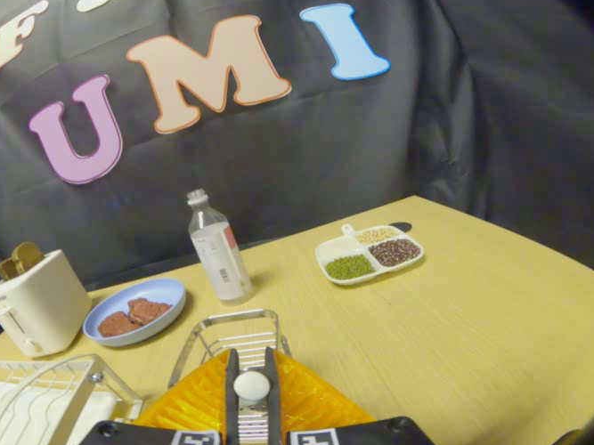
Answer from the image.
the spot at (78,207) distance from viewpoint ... 65.9 centimeters.
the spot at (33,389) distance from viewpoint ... 24.2 centimeters.
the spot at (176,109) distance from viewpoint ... 64.2 centimeters.
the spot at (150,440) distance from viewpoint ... 5.4 centimeters.
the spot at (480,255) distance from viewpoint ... 37.1 centimeters.
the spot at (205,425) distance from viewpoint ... 7.1 centimeters.
